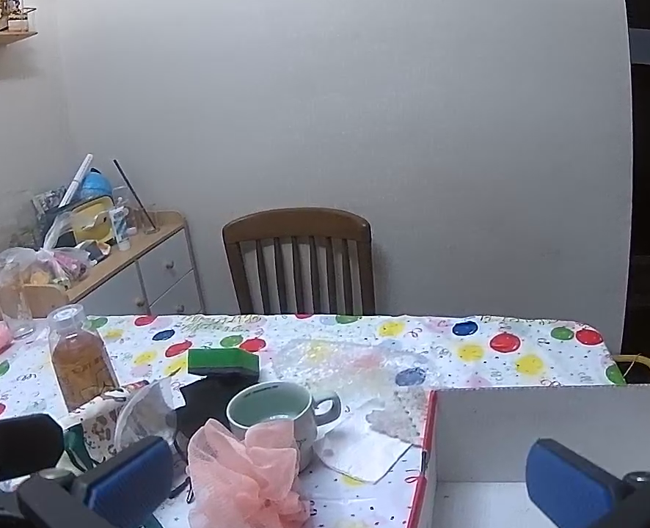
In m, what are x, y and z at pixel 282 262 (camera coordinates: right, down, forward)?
(-0.122, -0.004, 1.551)

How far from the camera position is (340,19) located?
1.309 metres

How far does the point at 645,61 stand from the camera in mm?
2408

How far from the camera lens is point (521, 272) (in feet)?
4.669

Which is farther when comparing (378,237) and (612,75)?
(378,237)

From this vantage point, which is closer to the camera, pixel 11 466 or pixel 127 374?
pixel 11 466

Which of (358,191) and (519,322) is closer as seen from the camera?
(519,322)

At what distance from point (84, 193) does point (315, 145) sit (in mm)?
670

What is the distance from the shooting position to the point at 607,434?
416 mm

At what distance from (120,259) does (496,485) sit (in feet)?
3.563

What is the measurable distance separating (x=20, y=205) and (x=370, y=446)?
117.6cm

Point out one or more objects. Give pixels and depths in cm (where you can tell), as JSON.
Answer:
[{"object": "open red box", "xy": [577, 424], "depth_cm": 42.2}, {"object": "white tissue", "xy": [364, 450], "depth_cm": 53.8}, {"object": "pink mesh bath pouf", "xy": [247, 498]}]

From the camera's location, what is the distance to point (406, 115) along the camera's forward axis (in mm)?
1355

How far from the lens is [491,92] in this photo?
4.223ft

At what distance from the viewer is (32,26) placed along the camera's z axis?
1.331 metres

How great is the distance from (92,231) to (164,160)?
0.329 metres

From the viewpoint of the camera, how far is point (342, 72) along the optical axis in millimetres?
1356

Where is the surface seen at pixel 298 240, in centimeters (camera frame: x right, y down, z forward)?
(-7.2, -6.7, 151.9)
